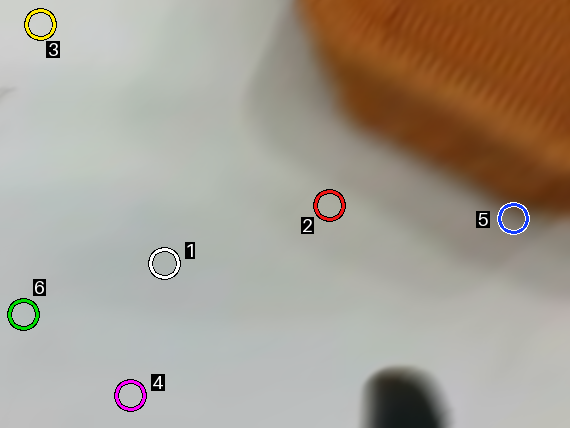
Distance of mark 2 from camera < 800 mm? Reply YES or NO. YES
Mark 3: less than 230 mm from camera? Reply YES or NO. NO
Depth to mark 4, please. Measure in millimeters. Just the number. 376
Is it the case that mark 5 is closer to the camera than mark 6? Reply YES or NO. NO
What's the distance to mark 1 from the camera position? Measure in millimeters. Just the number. 408
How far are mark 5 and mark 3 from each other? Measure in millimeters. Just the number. 236
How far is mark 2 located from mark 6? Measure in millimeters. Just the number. 141
